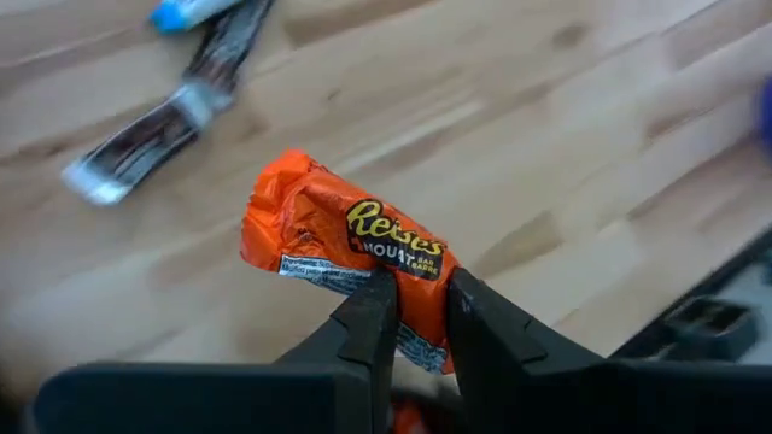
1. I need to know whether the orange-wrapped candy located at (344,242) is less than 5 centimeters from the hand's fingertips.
Yep.
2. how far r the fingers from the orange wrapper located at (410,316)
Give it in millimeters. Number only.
14
